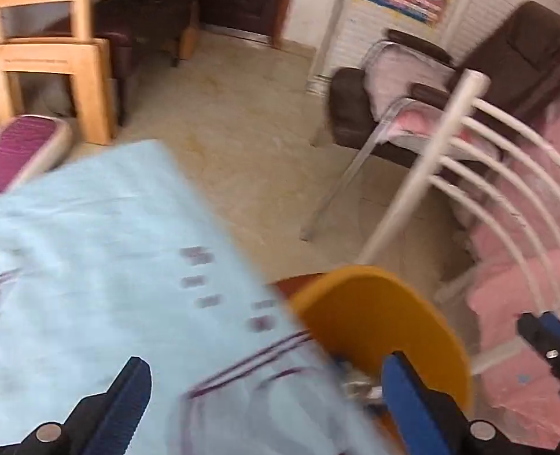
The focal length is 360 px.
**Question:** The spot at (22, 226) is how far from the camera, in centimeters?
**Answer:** Roughly 20.5 centimeters from the viewpoint.

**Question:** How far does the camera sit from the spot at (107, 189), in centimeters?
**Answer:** Roughly 24.3 centimeters from the viewpoint.

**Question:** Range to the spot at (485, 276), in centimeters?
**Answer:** Close to 94.6 centimeters.

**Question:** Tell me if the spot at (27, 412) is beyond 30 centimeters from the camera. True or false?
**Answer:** false

